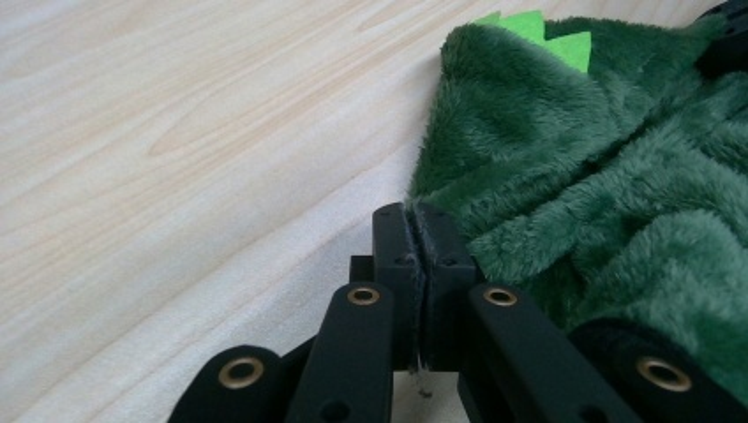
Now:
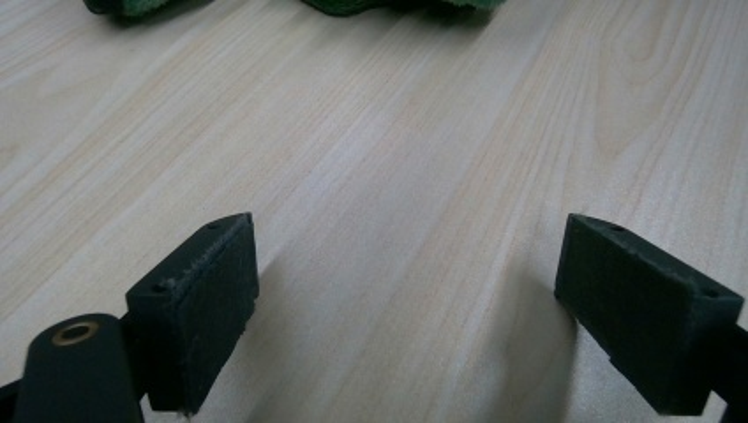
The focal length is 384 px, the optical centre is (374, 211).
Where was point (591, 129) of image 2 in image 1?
out of view
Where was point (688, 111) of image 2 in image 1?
out of view
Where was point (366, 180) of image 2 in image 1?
out of view
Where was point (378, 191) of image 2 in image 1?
out of view
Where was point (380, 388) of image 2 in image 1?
out of view
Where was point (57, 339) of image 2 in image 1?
on the gripper
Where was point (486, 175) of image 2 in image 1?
out of view
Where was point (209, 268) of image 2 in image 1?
on the gripper
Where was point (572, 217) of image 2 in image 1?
on the gripper
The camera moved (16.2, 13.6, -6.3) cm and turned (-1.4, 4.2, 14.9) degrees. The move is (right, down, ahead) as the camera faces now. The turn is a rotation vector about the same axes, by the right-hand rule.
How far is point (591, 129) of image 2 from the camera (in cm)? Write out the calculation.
Match in image 1: out of view, so can't triangulate
Estimated depth ≈ 13.0 cm
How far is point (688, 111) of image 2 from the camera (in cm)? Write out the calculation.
Match in image 1: out of view, so can't triangulate
Estimated depth ≈ 13.4 cm
